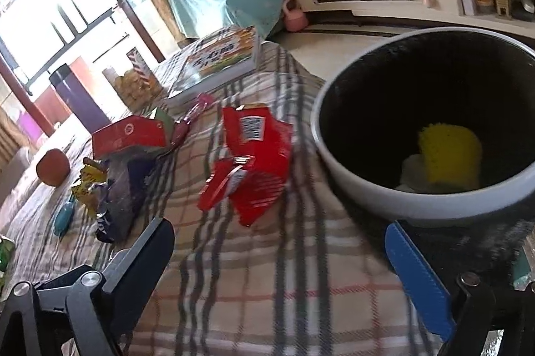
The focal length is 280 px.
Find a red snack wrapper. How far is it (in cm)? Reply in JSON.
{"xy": [260, 129], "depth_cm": 16.8}
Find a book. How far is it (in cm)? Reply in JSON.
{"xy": [222, 57], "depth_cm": 43.9}
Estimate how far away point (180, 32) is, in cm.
229.0
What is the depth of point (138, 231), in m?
0.246
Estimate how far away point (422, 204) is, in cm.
12.4
